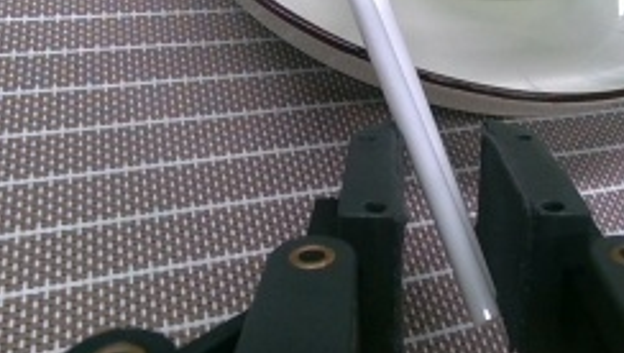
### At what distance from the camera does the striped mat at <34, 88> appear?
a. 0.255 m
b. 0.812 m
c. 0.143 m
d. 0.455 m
c. 0.143 m

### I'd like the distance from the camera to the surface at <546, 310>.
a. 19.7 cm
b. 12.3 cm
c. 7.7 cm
c. 7.7 cm

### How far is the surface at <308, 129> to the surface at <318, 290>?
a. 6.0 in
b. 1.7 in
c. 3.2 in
c. 3.2 in

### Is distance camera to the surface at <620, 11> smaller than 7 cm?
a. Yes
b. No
b. No

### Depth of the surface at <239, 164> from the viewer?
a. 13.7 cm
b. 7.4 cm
a. 13.7 cm

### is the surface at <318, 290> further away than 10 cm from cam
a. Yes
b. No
b. No

